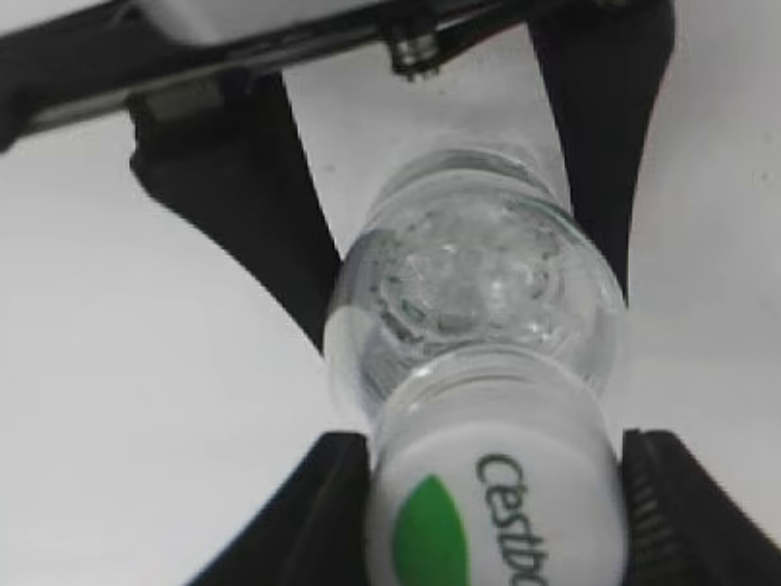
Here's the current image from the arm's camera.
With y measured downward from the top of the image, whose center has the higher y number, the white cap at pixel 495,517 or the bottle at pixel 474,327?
the white cap

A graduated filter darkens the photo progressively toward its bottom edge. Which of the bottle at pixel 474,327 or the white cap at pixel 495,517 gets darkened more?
the white cap

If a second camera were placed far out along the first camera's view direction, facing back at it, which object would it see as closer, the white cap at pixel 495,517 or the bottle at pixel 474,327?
the bottle

